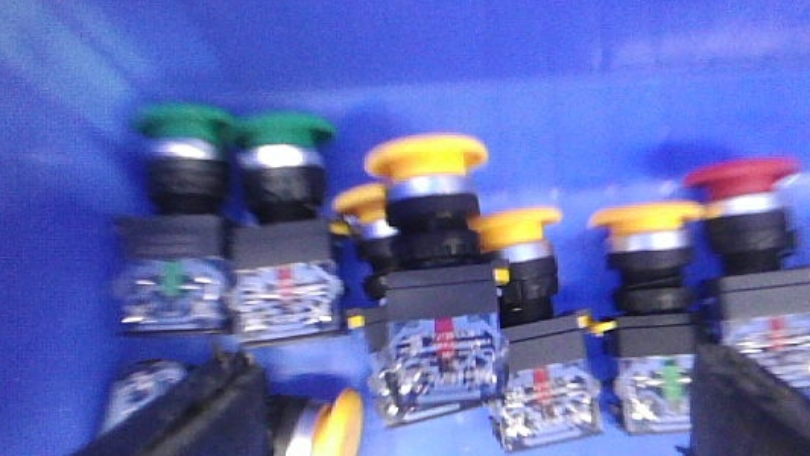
How broad is the yellow button at (435,154)?
[a] 12 mm
[b] 23 mm
a
Estimate the physical length of the yellow button at (435,154) from the picture.
[a] 37 mm
[b] 74 mm
a
Let me know the depth of the yellow button at (435,154).
[a] 125 mm
[b] 395 mm
[c] 701 mm
[d] 222 mm
d
